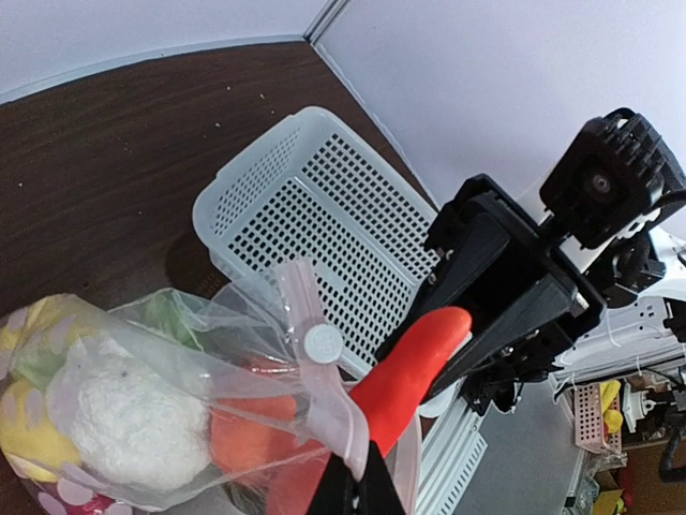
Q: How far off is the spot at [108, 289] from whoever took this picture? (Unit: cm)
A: It's about 31.3 cm away.
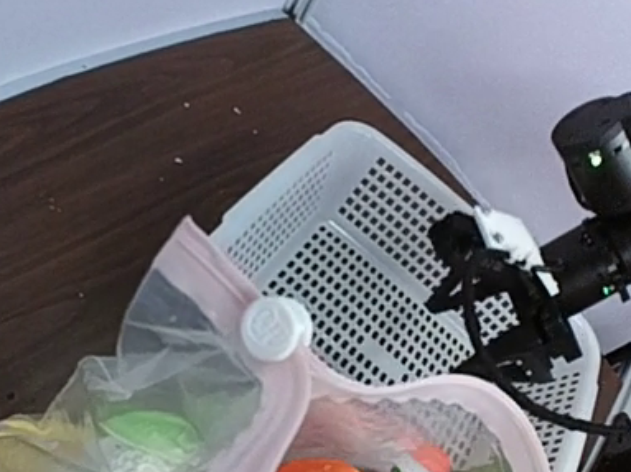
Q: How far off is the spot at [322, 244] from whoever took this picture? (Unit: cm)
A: It's about 55.5 cm away.
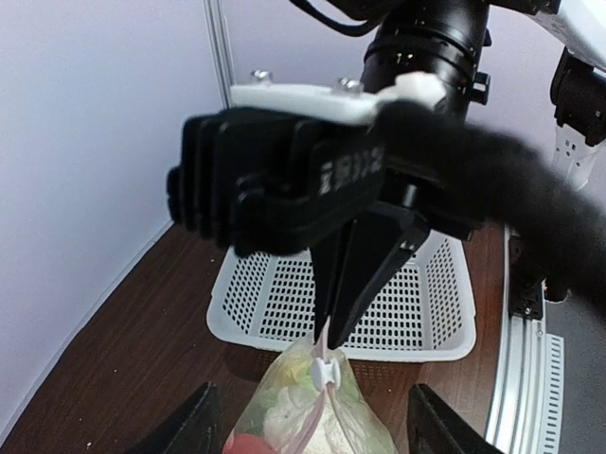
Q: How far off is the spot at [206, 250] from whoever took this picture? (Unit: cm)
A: It's about 62.1 cm away.
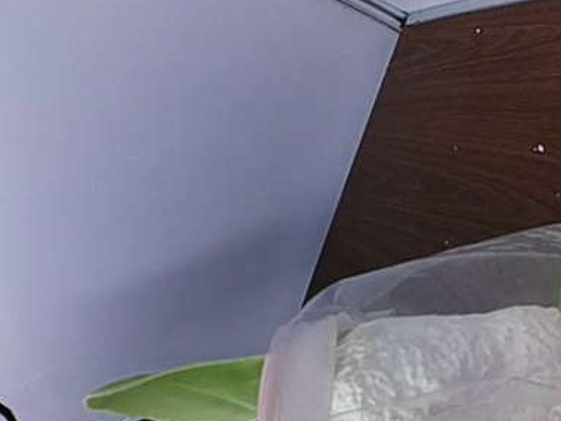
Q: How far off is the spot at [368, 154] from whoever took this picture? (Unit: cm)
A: It's about 71.6 cm away.
